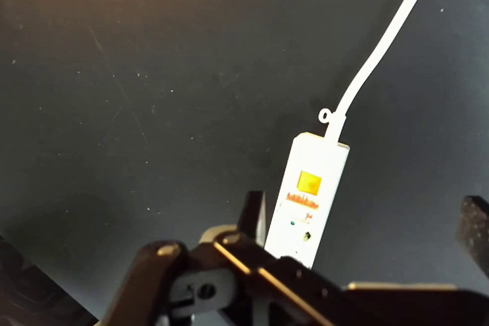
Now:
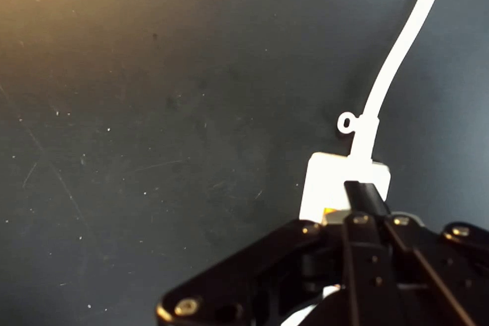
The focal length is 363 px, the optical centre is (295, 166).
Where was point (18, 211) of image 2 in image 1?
[107, 138]
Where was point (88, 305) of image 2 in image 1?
[148, 208]
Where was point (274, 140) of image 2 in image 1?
[282, 114]
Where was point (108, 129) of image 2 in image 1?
[171, 91]
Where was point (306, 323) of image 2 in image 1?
on the gripper
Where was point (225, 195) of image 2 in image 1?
[245, 147]
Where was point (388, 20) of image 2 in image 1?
[369, 40]
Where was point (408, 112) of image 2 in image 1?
[374, 108]
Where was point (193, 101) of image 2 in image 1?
[230, 79]
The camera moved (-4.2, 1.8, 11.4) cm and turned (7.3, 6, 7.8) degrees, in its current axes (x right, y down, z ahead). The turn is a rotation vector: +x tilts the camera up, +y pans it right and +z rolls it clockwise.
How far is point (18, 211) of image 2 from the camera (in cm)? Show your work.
Same point in image 1: (107, 138)
Lens distortion: small
Corrected for the turn = (107, 138) rotated by (-7.3, -6, -7.8) degrees = (56, 214)
Disparity in x = 56 - 18 = 38 px
Pixels from centre = 56 - 295 = -239 px
Depth = (focal length * move right - pixels from centre * move ahead) / disparity = (363 * (-4.2) - (-239) * 11.4) / 38 = (-1524.6 - (-2724.6)) / 38 = 1200 / 38 = 31.6 cm
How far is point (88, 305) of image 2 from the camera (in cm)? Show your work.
Same point in image 1: (148, 208)
Lens distortion: small
Corrected for the turn = (148, 208) rotated by (-7.3, -6, -7.8) degrees = (108, 283)
Disparity in y = 283 - 305 = -22 px
Pixels from centre = 283 - 166 = 117 px
Depth = (focal length * move down - pixels from centre * move ahead) / disparity = (363 * 1.8 - 117 * 11.4) / (-22) = (653.4 - 1333.8) / (-22) = -680.4 / (-22) = 30.9 cm
